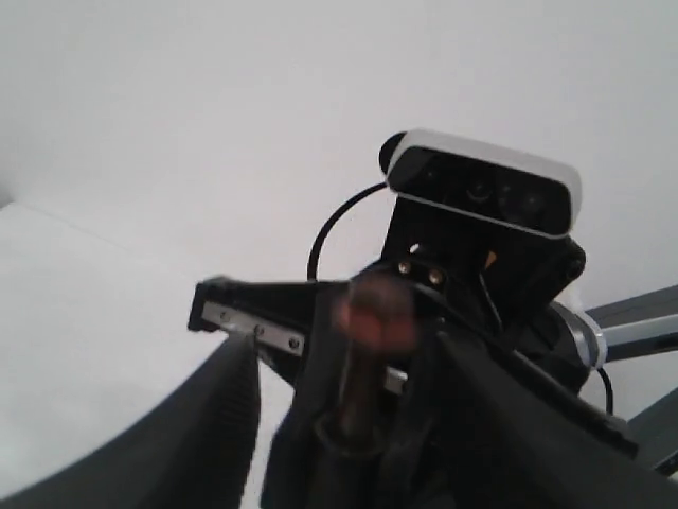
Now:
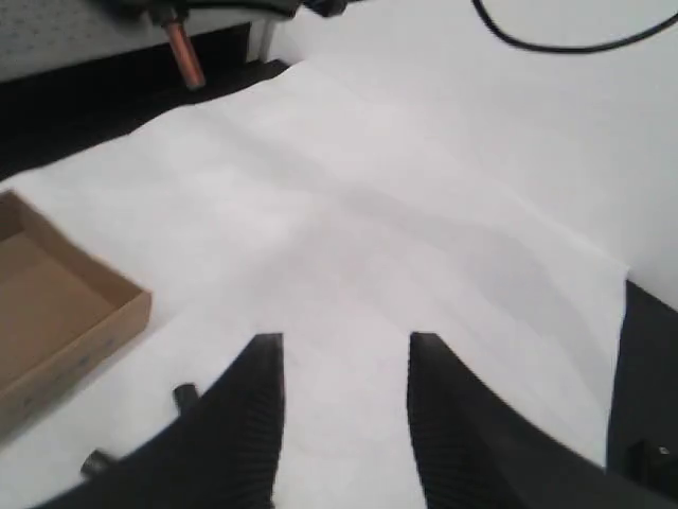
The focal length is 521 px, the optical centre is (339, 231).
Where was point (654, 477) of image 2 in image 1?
out of view
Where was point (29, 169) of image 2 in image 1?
out of view
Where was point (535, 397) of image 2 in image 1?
out of view
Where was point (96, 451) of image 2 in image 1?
out of view
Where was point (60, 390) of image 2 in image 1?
out of view
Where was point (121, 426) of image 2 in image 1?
out of view
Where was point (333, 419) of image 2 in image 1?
out of view
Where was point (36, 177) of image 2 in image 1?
out of view
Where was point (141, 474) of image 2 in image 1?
on the gripper
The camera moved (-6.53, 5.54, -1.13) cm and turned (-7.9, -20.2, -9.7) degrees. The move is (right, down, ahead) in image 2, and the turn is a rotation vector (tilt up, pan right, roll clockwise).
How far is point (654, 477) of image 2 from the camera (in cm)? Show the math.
In image 1: out of view, so can't triangulate
Depth ≈ 48.5 cm
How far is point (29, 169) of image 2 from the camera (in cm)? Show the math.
In image 1: out of view, so can't triangulate
Depth ≈ 52.8 cm
